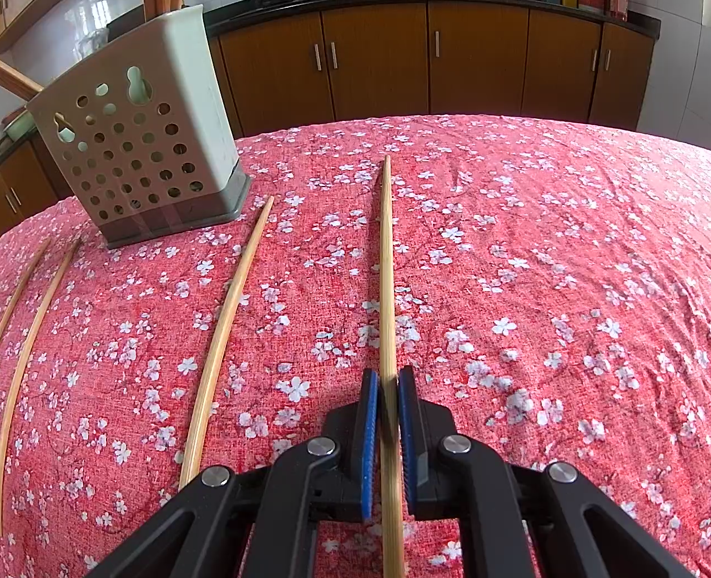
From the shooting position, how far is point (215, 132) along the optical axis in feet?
0.633

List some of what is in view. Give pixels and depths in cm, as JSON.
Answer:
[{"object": "holder", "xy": [190, 155], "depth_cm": 18.5}]

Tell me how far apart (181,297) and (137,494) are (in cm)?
11.2

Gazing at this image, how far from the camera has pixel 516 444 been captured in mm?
107

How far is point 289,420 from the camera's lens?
0.128m

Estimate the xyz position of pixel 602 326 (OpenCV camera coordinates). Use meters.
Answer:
(0.118, 0.018, 0.133)

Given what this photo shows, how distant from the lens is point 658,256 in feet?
0.514

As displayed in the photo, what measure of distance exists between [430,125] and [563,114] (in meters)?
1.441

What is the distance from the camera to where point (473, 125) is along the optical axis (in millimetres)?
287

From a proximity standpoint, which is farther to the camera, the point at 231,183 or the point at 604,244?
the point at 231,183

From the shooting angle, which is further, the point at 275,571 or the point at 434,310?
the point at 434,310

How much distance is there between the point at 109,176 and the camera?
18.5cm

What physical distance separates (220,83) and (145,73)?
1246 mm

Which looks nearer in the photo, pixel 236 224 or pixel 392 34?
pixel 236 224

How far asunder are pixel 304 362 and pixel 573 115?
1.711m

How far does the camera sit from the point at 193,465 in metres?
0.114

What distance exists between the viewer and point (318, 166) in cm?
25.8

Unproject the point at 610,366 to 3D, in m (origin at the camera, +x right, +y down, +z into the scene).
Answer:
(0.113, 0.034, 0.119)
